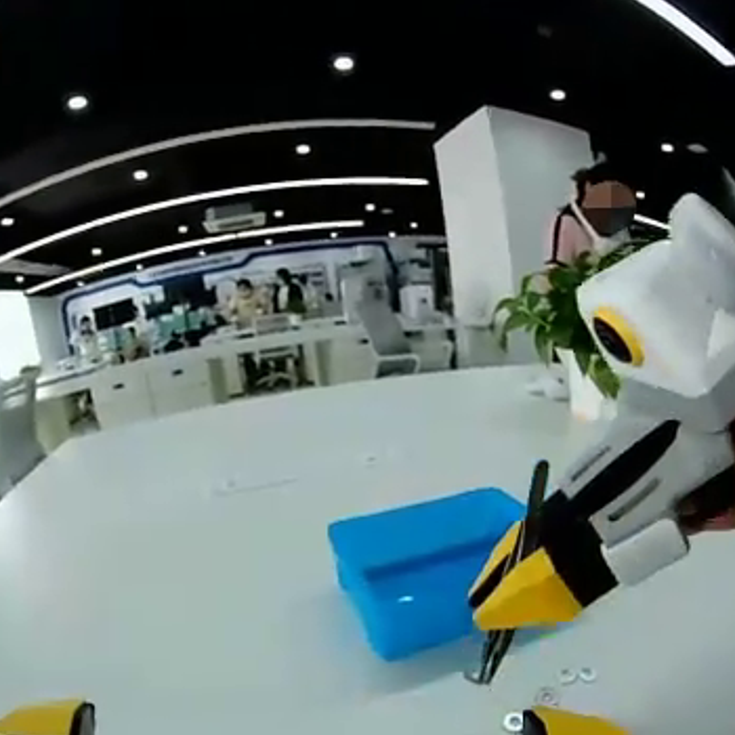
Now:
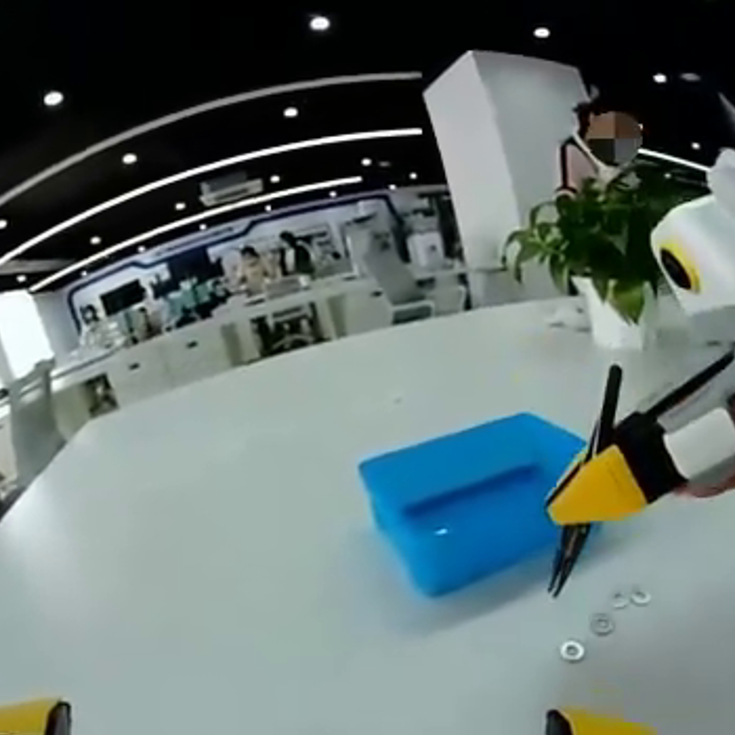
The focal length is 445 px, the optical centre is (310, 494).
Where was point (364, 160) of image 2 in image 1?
[368, 205]
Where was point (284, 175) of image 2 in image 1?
[288, 211]
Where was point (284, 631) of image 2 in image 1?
[244, 679]
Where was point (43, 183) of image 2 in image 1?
[54, 186]
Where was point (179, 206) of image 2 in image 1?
[182, 229]
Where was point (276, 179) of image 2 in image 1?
[279, 214]
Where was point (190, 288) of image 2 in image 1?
[182, 313]
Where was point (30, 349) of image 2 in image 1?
[19, 352]
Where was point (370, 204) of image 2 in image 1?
[368, 249]
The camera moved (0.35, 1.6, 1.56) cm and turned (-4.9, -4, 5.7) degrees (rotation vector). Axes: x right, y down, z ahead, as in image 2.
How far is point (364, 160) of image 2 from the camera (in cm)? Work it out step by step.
Match in image 1: (368, 205)
Lens distortion: too large to triangulate
Depth by eye ≈ 433.7 cm
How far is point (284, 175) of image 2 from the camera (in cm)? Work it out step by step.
Match in image 1: (288, 211)
Lens distortion: too large to triangulate
Depth by eye ≈ 437.8 cm
